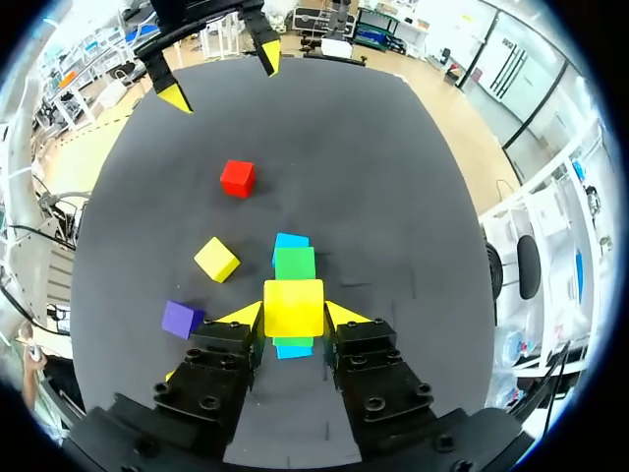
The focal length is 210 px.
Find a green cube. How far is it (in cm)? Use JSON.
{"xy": [293, 264], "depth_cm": 15.5}
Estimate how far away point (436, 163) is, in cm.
29.9
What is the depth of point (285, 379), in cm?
16.9
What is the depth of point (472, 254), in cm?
24.0
